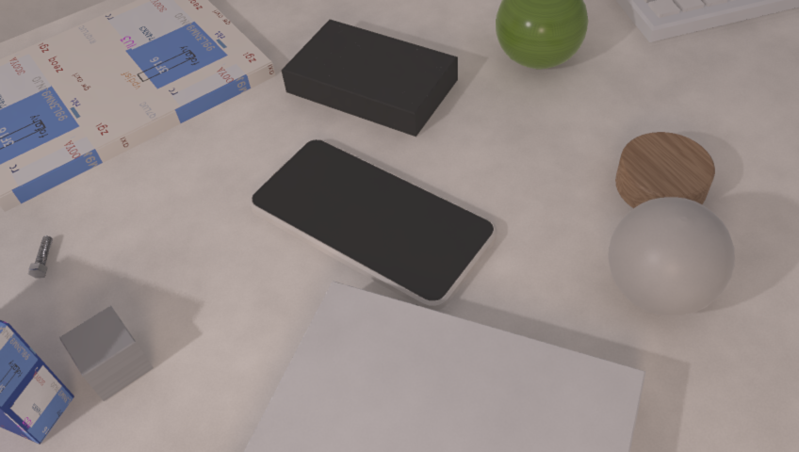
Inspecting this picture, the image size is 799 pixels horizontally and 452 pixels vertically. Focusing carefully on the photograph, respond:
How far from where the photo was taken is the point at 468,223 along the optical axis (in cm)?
43.8

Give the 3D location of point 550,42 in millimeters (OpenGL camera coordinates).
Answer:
(100, 121, -493)

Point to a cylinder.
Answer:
(663, 169)

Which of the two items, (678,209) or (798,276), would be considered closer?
(678,209)

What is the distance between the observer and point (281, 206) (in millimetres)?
455

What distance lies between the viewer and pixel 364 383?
35.9 cm

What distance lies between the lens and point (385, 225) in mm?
441

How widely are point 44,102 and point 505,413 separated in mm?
386

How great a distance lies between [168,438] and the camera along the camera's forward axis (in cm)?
37.5

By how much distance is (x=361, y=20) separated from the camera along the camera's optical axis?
1.903 feet

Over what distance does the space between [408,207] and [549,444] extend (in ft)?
0.55

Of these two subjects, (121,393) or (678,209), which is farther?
(121,393)

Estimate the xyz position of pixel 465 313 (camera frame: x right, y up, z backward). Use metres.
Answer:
(0.036, -0.048, -0.410)

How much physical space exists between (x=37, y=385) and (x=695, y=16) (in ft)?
1.58

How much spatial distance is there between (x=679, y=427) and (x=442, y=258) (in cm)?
15.0

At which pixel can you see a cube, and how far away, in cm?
(105, 353), 37.4 cm

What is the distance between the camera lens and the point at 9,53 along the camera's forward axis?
58.1 cm

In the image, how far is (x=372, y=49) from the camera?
0.52 metres

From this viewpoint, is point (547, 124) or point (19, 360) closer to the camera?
point (19, 360)
